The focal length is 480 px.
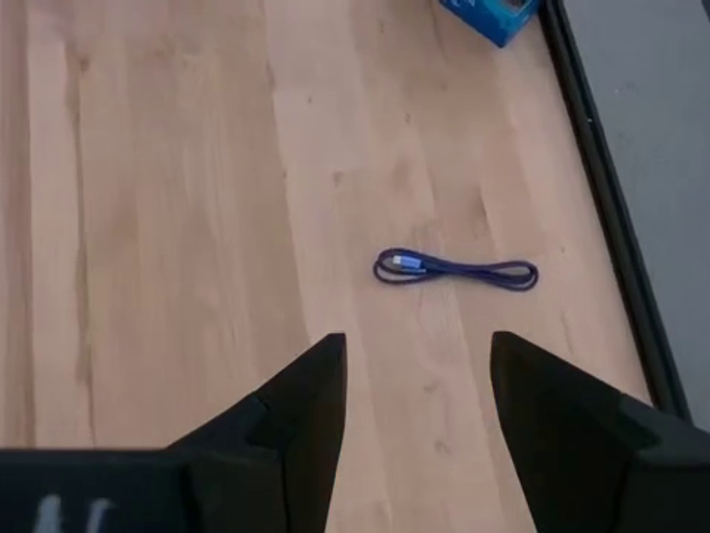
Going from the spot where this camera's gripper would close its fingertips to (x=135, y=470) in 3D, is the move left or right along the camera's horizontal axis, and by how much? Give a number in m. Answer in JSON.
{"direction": "left", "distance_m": 0.030}

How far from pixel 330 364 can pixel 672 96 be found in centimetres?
184.8

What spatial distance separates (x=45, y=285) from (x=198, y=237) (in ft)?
0.459

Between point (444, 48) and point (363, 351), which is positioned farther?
point (444, 48)

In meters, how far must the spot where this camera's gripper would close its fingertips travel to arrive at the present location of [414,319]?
0.330

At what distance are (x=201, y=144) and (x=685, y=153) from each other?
156.4cm

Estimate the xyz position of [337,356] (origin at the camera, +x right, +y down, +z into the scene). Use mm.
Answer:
(-3, 17, 91)

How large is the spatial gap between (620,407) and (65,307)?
46.5cm

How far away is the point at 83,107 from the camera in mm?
475

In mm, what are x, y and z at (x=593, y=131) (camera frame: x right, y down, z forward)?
(241, -136, 472)

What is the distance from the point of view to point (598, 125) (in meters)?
0.470

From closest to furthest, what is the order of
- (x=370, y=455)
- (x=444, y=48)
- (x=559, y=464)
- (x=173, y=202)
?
(x=559, y=464) → (x=370, y=455) → (x=173, y=202) → (x=444, y=48)

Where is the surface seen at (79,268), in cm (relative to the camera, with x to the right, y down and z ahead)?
(-24.9, 0.2, 43.6)

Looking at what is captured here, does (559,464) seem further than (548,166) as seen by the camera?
No

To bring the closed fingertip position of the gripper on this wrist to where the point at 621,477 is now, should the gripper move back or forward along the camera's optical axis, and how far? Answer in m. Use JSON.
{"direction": "back", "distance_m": 0.051}

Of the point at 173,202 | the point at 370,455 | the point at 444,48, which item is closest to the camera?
the point at 370,455

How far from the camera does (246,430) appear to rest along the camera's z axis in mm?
62

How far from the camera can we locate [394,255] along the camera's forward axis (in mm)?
440

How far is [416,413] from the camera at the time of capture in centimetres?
41.5

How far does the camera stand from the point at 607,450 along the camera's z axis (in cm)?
6.0

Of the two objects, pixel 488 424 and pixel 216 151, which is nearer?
pixel 488 424

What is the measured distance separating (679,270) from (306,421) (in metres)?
1.607

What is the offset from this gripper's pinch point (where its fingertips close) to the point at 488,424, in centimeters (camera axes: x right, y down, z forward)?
(10.3, 11.9, 30.5)

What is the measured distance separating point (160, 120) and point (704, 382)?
1.467 meters

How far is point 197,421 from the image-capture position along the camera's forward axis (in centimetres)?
40.8

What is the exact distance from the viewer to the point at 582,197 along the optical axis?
0.467 metres

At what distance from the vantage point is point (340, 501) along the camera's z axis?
396mm
